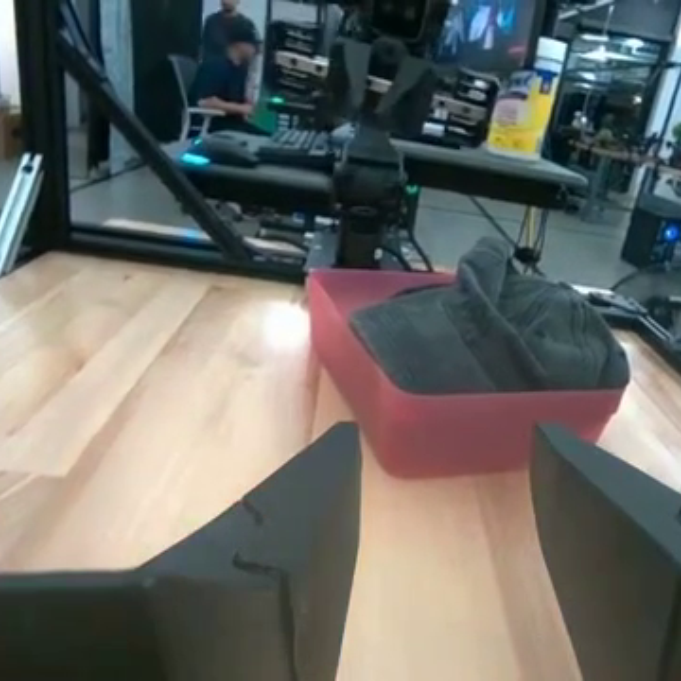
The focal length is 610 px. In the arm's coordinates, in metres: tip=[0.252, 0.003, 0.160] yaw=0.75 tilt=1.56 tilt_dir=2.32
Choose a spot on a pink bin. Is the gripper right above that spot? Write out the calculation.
Pink bin: pixel (447, 434)
Spot straight below the gripper: below the image
Gap right in the image ≈ 0.048 m
Gap up in the image ≈ 0.255 m
Image right, in the arm's axes = (cos(yaw), sin(yaw)) = (cos(0.75), sin(0.75)) = (0.732, 0.682)
Image up, in the arm's axes = (-sin(yaw), cos(yaw)) = (-0.682, 0.732)
Move = gap right × image right + gap up × image up = 0.048 × (0.732, 0.682) + 0.255 × (-0.682, 0.732) = (-0.139, 0.219) m
New position = tip + move = (0.252, 0.003) + (-0.139, 0.219) = (0.113, 0.222) m
Distance to move = √((-0.139)² + 0.219²) = 0.259 m
Lined up (within 0.02 m)? 0.259 ≥ 0.02, so no
